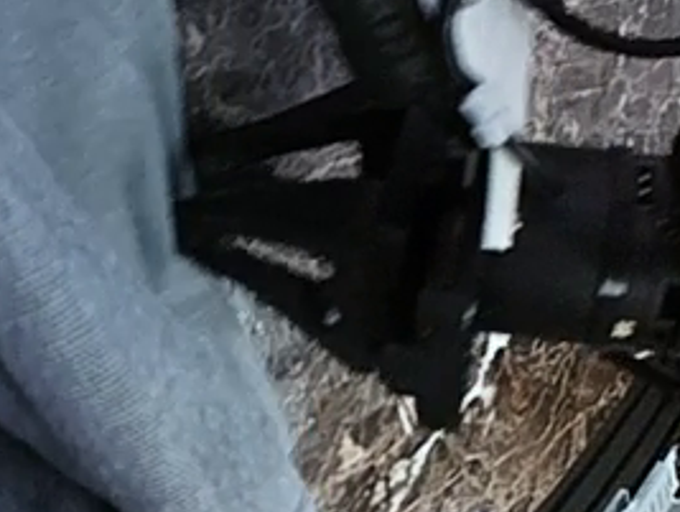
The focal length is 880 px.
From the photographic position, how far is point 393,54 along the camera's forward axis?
188 mm

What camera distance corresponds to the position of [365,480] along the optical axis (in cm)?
36.1

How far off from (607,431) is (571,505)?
5.2cm

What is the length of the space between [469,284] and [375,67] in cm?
5.7

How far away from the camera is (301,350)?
329 mm

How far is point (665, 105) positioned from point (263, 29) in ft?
1.114

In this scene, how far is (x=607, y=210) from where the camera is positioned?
0.224 metres

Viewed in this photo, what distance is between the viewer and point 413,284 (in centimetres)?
22.7

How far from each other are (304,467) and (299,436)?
0.013m

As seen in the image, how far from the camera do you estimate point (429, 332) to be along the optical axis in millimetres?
218

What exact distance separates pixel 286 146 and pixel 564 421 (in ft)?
0.927

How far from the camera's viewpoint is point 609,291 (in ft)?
0.736

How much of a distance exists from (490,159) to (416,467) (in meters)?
0.206

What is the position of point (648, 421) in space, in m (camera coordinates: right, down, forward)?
(0.203, 0.113, 0.550)

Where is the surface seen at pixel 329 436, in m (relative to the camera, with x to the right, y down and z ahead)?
(-0.003, 0.072, 0.343)

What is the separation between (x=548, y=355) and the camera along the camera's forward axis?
45.4cm

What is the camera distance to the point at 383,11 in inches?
7.11

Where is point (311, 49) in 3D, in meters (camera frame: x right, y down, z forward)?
(-0.010, -0.077, 0.320)
